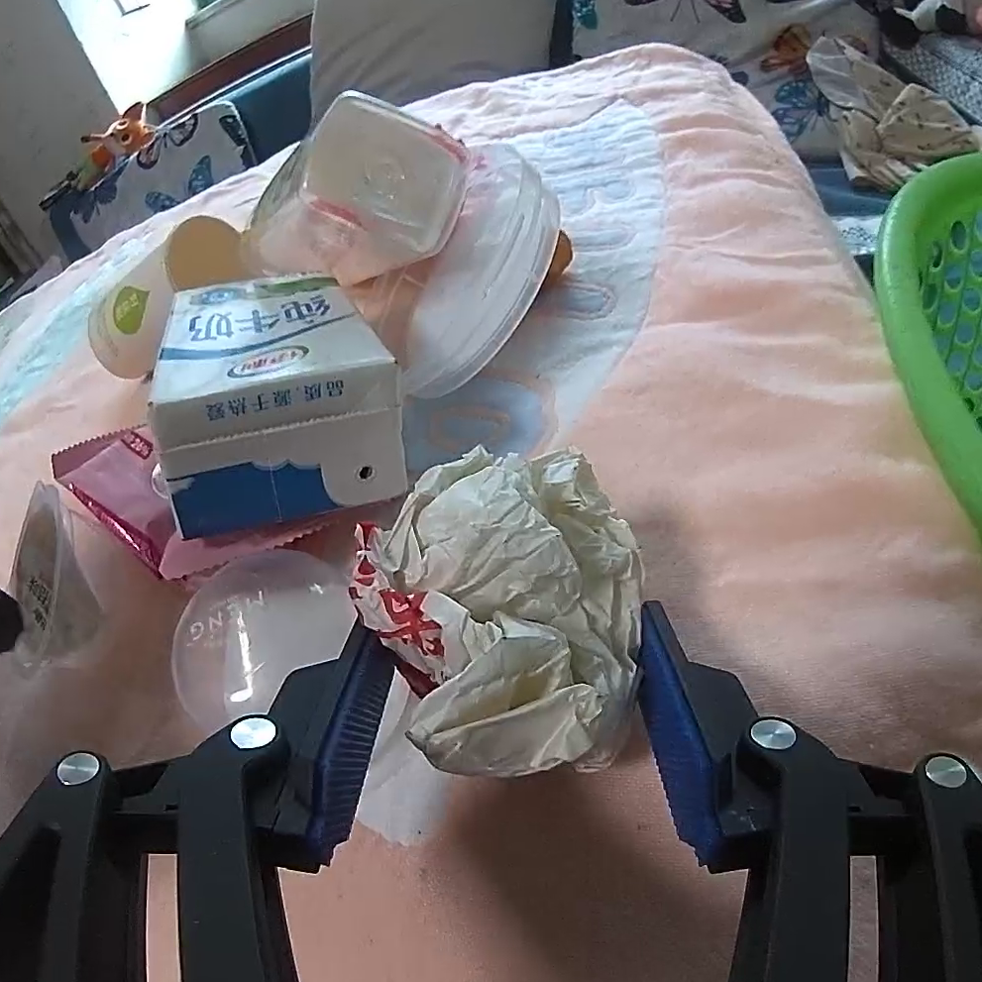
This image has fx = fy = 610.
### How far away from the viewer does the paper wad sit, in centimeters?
about 10.3 centimetres

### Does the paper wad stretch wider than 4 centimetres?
yes

